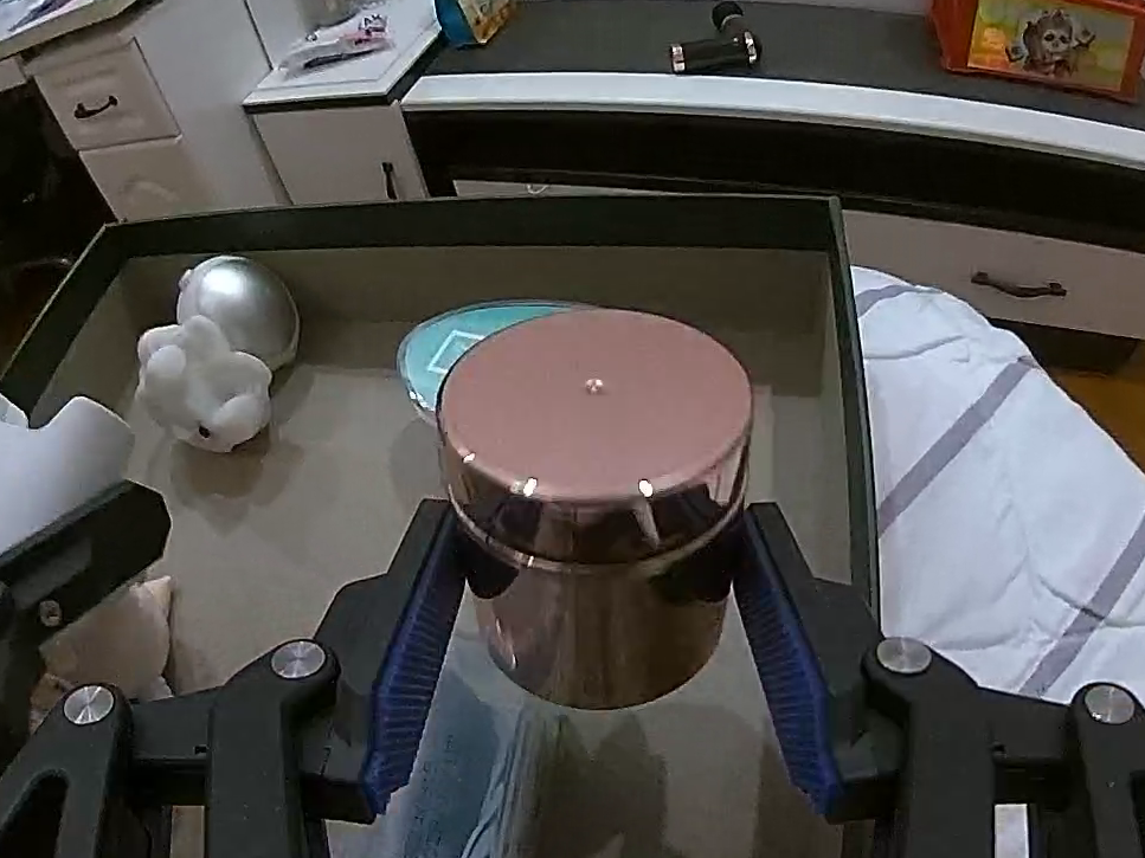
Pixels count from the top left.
(1) Measured side to side, is the rose-gold jar near (592,433) larger than 0.09 m?
A: Yes
B: No
Solution: B
